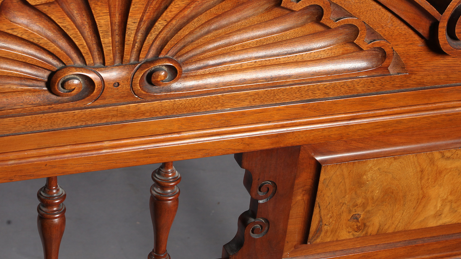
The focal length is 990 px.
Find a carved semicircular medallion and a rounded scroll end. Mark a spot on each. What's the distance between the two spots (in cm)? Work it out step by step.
Carved semicircular medallion: pixel (96, 50), depth ~ 102.1 cm
Rounded scroll end: pixel (76, 83), depth ~ 102.1 cm
Gap across the image ~ 4.0 cm
Depth gap = 102.1 - 102.1 = 0.0 cm
Straight-line distance = sqrt(gap across the image**2 + depth gap**2) = sqrt(4.0**2 + 0.0**2) = 4.0 cm
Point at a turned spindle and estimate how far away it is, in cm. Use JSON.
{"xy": [51, 236], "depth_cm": 110.0}
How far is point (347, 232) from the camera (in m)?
1.183
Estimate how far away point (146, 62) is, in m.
1.034
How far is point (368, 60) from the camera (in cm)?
110.0
